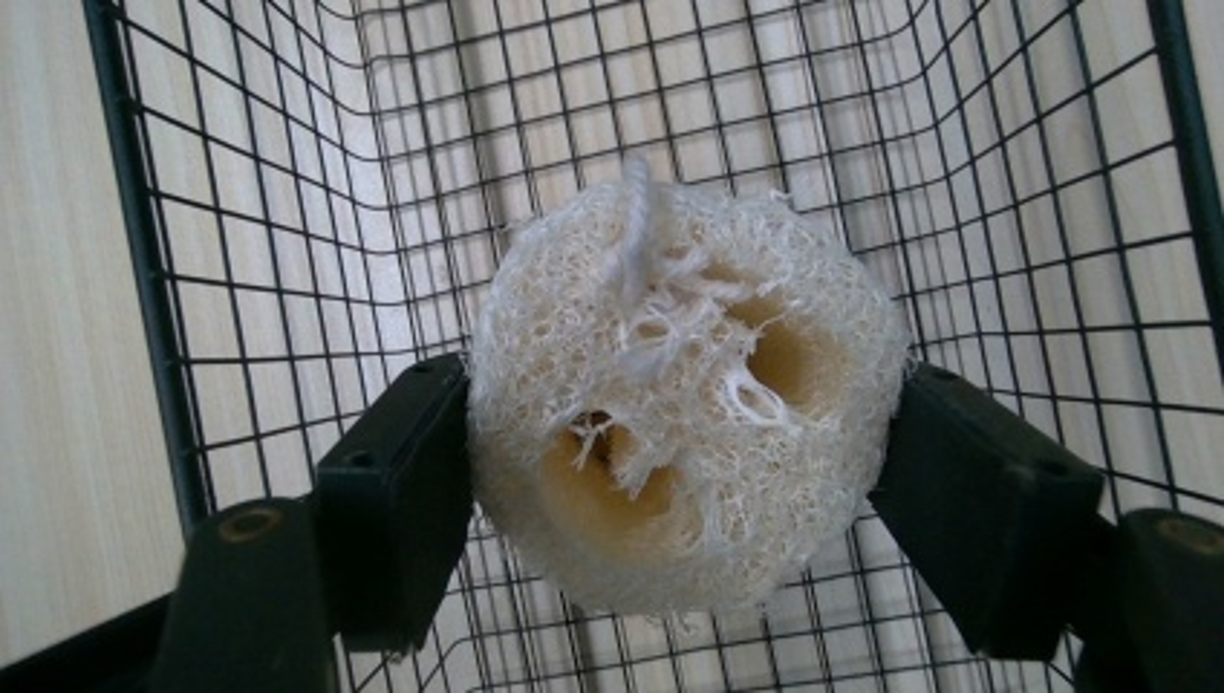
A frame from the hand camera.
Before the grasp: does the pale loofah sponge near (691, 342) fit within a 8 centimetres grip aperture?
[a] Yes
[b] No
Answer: a
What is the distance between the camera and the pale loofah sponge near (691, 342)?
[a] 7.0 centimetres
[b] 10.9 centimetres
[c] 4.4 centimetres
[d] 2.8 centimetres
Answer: a
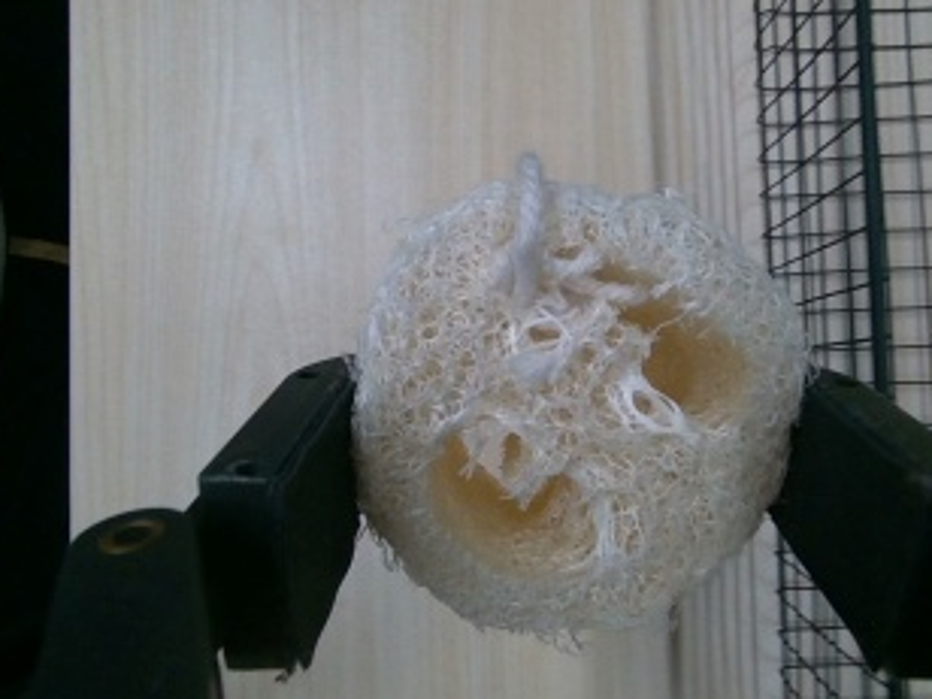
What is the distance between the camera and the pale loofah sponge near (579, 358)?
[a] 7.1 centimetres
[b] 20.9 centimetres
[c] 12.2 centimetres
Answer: a
